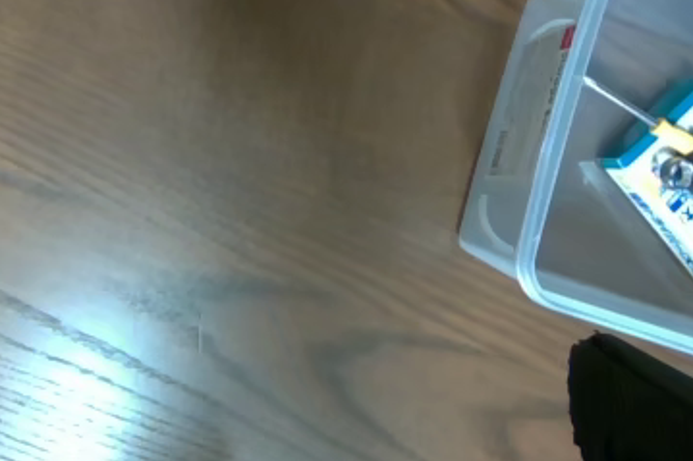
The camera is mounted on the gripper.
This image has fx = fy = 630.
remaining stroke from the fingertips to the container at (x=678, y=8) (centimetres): 30.0
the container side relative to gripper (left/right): right
